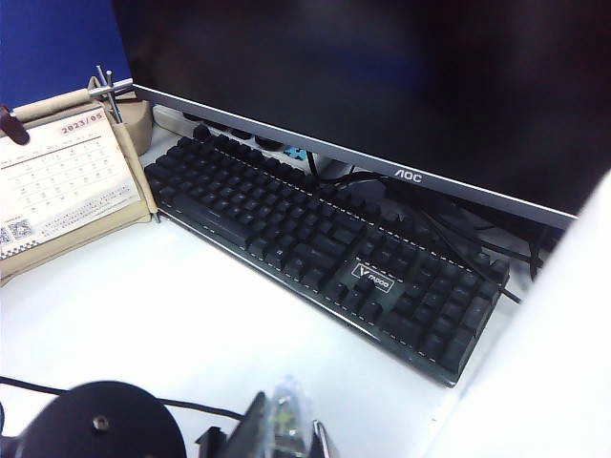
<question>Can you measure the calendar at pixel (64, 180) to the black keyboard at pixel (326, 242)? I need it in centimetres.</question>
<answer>Estimated: 28.4 centimetres.</answer>
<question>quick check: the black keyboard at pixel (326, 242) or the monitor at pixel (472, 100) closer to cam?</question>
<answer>The monitor is nearer the lens.</answer>
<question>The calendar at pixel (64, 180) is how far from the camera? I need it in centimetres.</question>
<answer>46.0 centimetres, roughly.</answer>
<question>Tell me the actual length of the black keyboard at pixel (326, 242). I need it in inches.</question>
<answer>That's around 16.8 inches.</answer>
